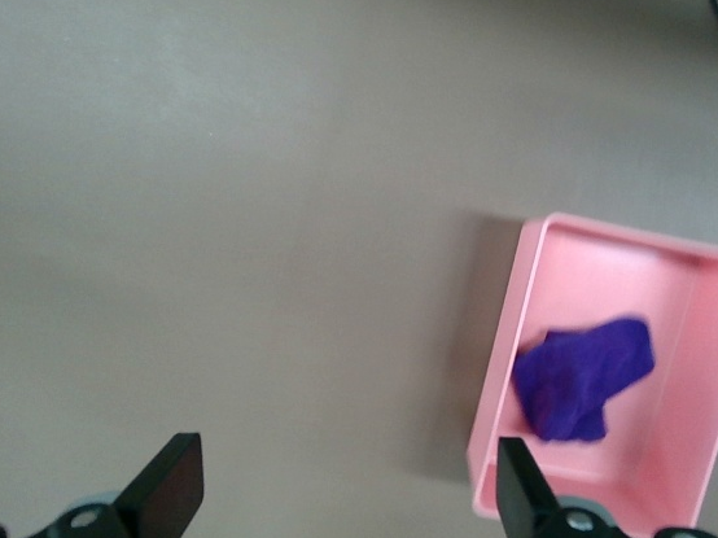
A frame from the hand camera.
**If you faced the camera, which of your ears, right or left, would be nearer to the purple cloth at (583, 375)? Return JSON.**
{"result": "left"}

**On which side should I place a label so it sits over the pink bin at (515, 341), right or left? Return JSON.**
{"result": "right"}

